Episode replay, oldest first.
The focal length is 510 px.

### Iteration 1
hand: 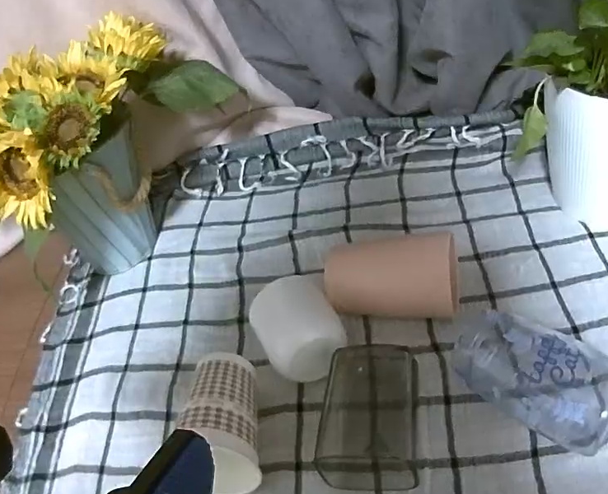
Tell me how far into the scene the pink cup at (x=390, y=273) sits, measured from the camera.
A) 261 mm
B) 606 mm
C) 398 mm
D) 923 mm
C)

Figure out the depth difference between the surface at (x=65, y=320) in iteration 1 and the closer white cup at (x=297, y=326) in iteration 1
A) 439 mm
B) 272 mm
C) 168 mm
C)

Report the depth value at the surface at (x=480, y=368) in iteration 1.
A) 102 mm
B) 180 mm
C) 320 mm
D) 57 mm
C)


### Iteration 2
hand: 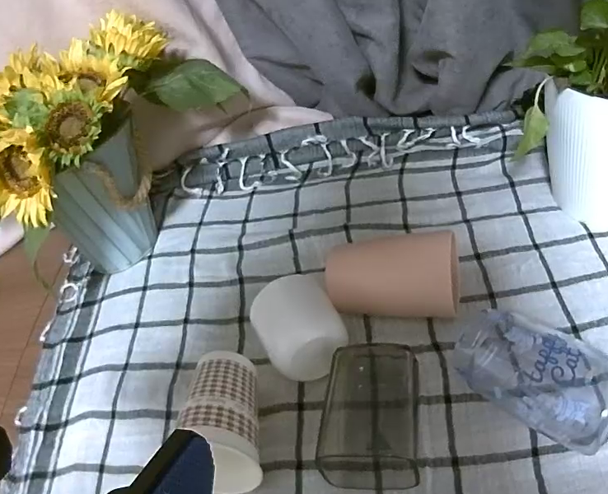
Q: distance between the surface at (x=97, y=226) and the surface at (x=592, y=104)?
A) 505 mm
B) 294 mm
A)

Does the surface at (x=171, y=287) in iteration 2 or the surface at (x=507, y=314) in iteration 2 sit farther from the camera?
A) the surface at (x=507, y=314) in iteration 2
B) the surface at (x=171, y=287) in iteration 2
B)

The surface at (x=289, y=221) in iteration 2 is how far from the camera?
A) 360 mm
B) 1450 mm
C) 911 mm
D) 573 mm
D)

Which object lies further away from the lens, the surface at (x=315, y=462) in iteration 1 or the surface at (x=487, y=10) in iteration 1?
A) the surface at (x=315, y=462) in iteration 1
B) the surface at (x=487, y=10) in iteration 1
B)

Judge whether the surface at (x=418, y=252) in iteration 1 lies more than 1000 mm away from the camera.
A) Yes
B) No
B)

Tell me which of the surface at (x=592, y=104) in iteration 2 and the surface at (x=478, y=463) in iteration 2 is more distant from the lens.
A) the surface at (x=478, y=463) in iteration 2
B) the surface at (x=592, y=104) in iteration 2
B)

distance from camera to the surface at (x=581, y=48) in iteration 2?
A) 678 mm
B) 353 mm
B)

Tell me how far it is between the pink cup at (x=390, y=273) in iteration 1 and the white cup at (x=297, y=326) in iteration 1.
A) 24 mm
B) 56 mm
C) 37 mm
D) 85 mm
D)

